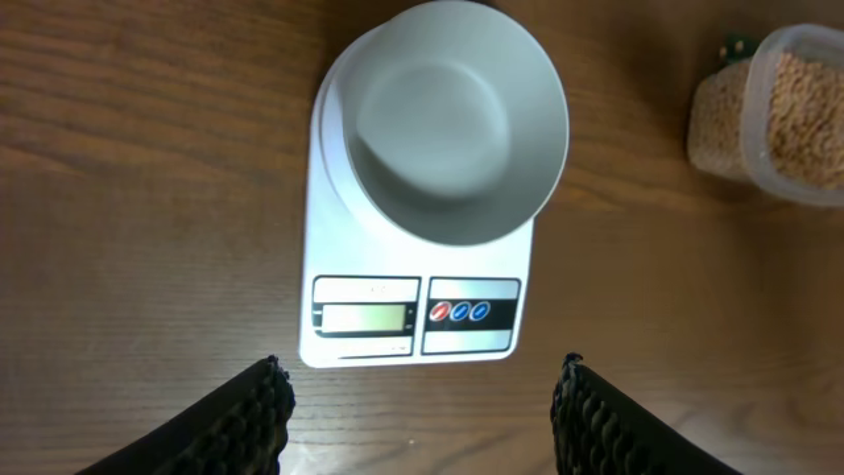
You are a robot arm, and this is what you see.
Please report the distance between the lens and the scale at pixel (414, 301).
Approximately 279 mm.
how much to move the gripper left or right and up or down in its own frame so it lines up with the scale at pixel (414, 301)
The gripper should go 7 mm left and 88 mm down.
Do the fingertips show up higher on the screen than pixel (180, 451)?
Yes.
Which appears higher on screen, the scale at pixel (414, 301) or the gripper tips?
The scale at pixel (414, 301) is higher in the picture.
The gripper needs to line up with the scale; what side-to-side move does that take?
Approximately 7 mm left.
